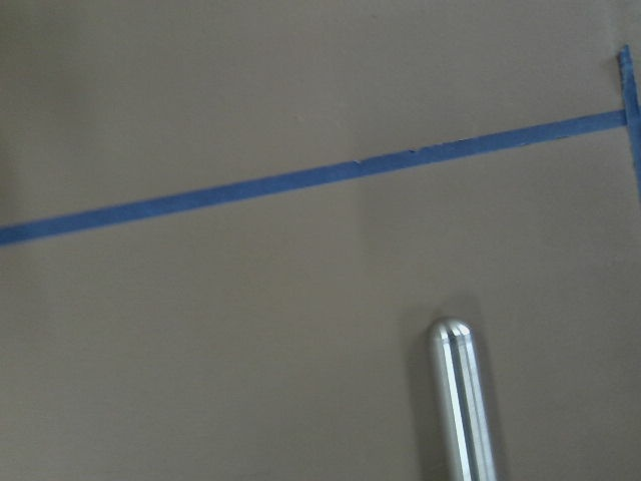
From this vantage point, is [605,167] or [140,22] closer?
[140,22]

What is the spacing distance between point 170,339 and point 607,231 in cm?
26.4

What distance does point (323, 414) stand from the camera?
0.27m

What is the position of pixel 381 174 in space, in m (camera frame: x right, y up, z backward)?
(0.035, 0.039, -0.268)

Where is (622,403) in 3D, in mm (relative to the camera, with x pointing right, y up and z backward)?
(184, -97, -282)

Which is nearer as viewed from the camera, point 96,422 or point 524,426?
point 96,422

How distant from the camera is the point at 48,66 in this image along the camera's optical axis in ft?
0.83

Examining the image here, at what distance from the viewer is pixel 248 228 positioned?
262 mm

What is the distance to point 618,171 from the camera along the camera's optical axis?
0.923 feet

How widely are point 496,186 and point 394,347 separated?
112mm

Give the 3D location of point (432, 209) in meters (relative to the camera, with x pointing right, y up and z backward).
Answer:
(0.065, 0.019, -0.271)

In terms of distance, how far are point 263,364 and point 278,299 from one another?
1.48 inches

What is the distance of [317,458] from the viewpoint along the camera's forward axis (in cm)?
26.6

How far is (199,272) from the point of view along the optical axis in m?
0.26

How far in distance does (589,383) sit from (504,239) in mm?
102

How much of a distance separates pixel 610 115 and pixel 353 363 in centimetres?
21.4

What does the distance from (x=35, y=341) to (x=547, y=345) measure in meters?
0.29

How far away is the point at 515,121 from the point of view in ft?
0.90

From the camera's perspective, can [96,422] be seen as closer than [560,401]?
Yes

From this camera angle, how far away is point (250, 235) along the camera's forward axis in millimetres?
262

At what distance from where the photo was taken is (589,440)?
28.0cm
